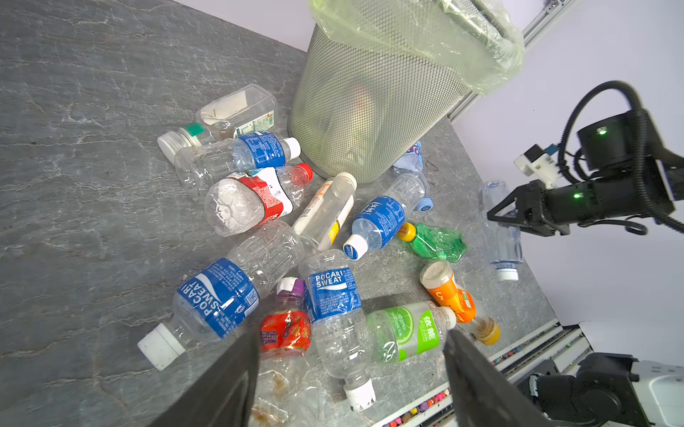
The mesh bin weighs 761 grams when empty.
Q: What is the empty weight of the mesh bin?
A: The mesh bin weighs 761 grams when empty.
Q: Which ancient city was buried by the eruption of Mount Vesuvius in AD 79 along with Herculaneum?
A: Pompeii was buried by that eruption along with Herculaneum.
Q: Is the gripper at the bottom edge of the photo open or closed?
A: The gripper is open, with its two dark fingers apart.
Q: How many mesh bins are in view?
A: There is one mesh bin in view.
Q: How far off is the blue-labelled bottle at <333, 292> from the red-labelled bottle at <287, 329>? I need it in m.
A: about 0.061 m
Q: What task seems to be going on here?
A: Robot arms seem to be clearing up empty drink bottles, probably to put them in the bin.
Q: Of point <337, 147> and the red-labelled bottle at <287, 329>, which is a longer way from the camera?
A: point <337, 147>
